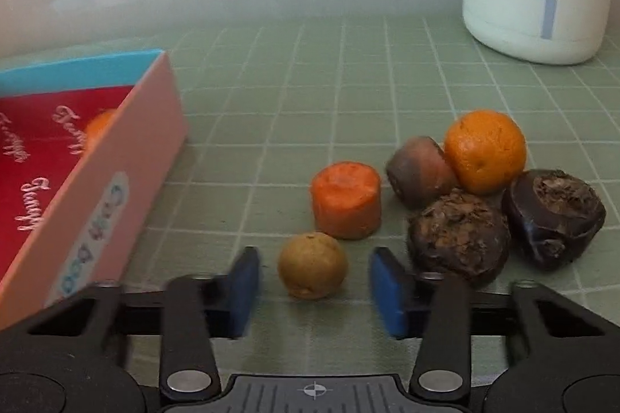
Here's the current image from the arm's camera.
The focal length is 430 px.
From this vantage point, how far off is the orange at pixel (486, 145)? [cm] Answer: 17.9 centimeters.
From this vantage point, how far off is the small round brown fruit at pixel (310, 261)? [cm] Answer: 14.8 centimeters.
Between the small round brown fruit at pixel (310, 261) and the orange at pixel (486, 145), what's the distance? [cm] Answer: 9.4 centimeters.
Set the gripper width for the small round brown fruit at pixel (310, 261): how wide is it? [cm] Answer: 2.6 centimeters.
